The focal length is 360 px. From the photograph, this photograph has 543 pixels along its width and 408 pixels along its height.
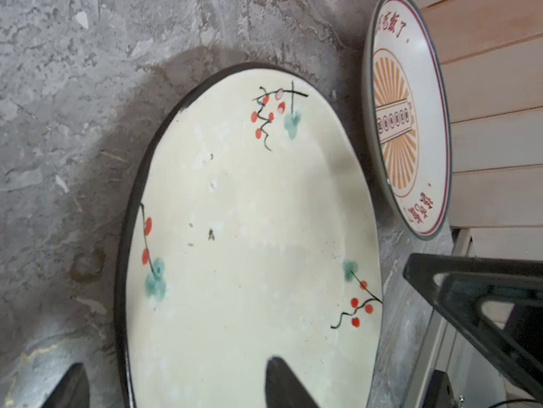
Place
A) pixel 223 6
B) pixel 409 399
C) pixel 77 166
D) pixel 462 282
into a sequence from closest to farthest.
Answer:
pixel 77 166 < pixel 223 6 < pixel 462 282 < pixel 409 399

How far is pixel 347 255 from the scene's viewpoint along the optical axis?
257 millimetres

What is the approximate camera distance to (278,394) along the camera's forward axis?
3.52 inches

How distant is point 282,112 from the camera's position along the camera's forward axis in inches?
7.74

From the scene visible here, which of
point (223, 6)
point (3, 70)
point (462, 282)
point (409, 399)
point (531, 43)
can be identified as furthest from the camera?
point (531, 43)

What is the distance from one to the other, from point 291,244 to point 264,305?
0.038 metres

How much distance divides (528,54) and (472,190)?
160mm

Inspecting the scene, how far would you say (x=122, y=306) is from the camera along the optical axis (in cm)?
10.7

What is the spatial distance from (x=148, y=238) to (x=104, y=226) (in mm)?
18

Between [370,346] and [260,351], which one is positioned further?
[370,346]

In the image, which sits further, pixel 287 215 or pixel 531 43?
pixel 531 43

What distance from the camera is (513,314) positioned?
0.207 metres

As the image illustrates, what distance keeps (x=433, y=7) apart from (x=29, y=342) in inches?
19.37

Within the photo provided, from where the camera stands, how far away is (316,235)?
232mm

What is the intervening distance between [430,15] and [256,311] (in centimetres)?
41.0

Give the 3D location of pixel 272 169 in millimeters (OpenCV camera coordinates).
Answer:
(-1, -17, 198)

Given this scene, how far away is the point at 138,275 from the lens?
11.5 cm

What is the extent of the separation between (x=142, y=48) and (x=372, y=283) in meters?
0.204

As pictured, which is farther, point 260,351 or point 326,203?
point 326,203

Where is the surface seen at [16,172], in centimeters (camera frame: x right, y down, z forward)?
(-7.9, -0.9, 9.6)

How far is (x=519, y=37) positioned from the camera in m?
0.436

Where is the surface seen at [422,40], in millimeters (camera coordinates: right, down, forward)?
(136, -145, 375)

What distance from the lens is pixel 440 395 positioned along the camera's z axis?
0.391m
